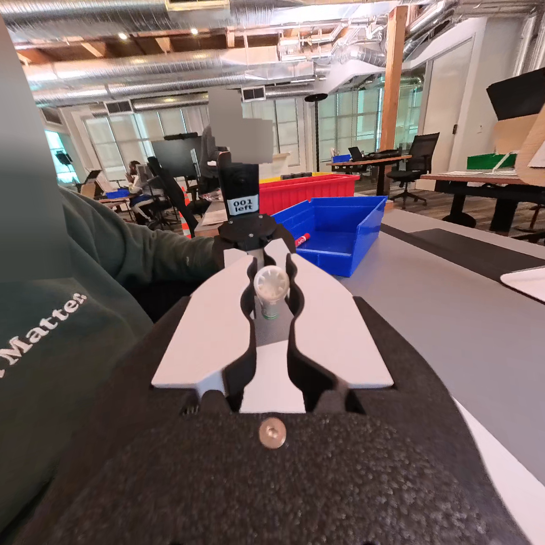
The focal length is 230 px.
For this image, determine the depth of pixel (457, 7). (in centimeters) 296.5 centimeters
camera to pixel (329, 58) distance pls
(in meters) 4.701 meters
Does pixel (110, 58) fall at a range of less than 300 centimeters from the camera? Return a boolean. false
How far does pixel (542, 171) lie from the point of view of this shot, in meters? 0.317 meters
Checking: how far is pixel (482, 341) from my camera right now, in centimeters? 26.2 centimeters
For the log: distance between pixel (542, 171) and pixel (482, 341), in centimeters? 26.2 centimeters
